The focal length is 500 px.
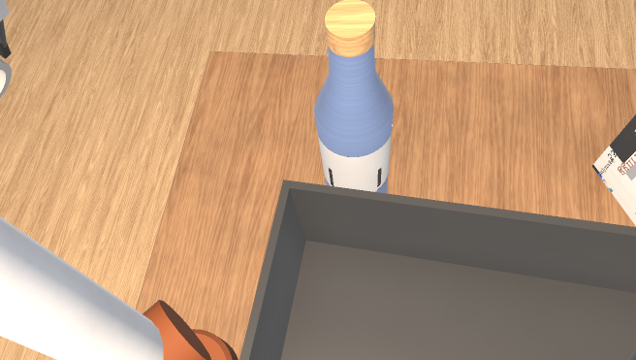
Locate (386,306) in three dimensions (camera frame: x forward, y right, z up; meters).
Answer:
(0.451, 0.060, -0.112)

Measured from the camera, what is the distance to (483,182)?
499 millimetres

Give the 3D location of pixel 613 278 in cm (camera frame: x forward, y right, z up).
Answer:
(42.0, 23.8, -8.0)

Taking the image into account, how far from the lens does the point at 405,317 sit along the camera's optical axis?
44.5 centimetres

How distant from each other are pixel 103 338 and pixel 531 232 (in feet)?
0.957

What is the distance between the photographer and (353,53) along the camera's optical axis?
1.014ft

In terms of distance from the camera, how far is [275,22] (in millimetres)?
1844

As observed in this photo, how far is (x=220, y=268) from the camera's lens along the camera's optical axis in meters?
0.482

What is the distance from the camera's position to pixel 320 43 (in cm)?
178.2

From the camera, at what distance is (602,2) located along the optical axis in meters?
1.746

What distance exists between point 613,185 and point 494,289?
148mm

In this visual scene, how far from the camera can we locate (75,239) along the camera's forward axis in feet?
5.000

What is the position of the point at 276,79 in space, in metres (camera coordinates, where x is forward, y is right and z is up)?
(0.578, -0.048, 0.116)

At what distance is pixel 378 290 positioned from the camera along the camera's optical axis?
45.8 cm
